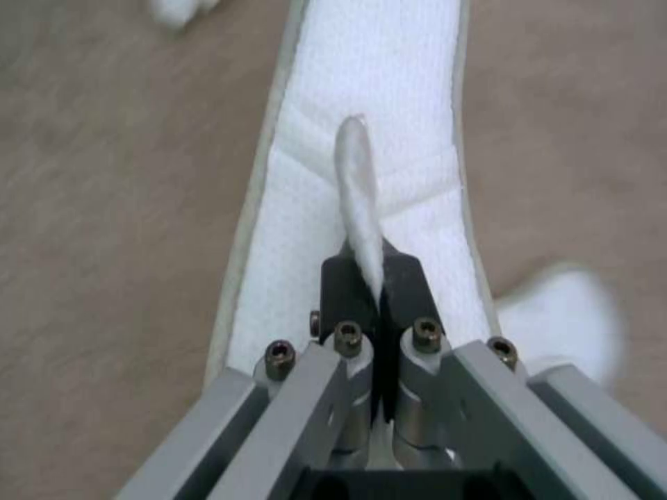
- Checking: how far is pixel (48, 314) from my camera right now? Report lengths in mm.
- 184 millimetres.
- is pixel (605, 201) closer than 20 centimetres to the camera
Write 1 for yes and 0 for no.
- 0
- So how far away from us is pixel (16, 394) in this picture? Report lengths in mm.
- Close to 169 millimetres.
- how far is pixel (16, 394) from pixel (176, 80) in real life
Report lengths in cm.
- 18.3 centimetres or so.
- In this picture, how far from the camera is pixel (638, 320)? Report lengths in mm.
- The depth is 312 millimetres.
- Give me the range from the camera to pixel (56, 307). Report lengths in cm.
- It's about 18.6 centimetres away.
